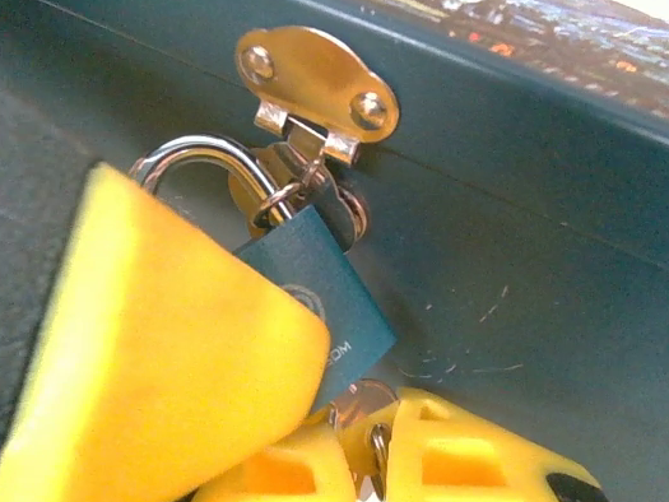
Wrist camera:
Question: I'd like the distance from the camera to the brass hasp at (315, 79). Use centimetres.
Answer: 7.0 cm.

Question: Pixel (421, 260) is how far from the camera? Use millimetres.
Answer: 86 mm.

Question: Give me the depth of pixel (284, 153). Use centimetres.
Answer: 8.0 cm.

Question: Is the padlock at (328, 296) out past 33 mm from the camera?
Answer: Yes.

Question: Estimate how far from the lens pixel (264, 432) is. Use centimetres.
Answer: 6.4 cm.

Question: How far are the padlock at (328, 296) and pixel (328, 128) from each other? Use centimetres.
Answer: 2.5 cm.

